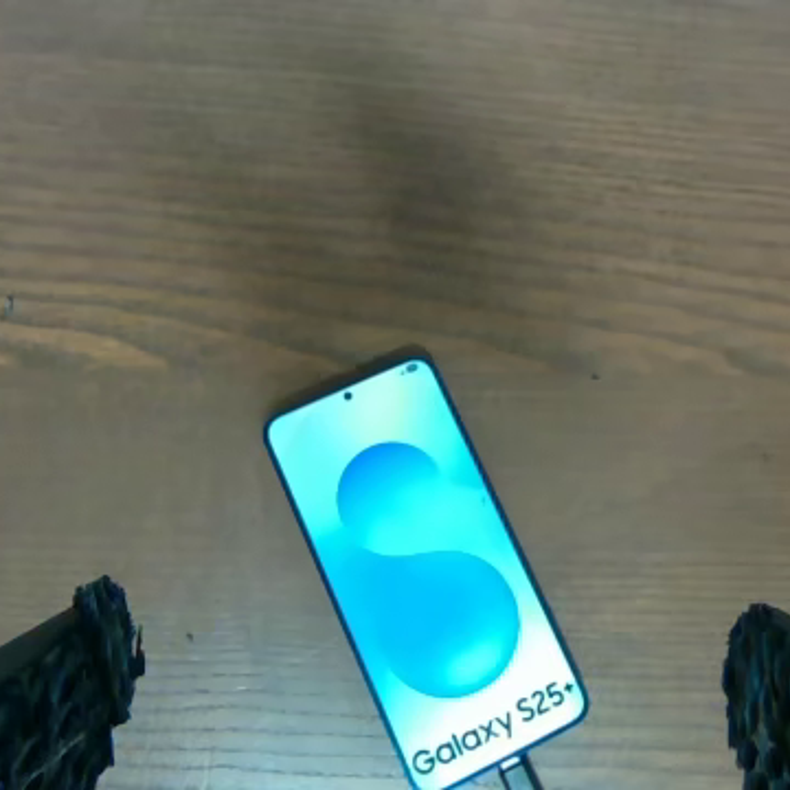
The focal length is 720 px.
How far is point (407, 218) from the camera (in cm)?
31.6
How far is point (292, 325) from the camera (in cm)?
30.1
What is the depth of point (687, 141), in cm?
33.8
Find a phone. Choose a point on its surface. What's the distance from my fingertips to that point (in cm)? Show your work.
Where the fingertips would meet: pixel (423, 648), depth: about 9.5 cm
Phone: pixel (466, 666), depth: about 27.2 cm
Ahead = object depth - fingertip depth = 27.2 - 9.5 = 17.7 cm
Right of the fingertips: about 1.4 cm
Down from the fingertips: about 7.0 cm
Total distance = sqrt(ahead^2 + right^2 + down^2) = sqrt(17.7^2 + 1.4^2 + 7.0^2) = 19.1 cm
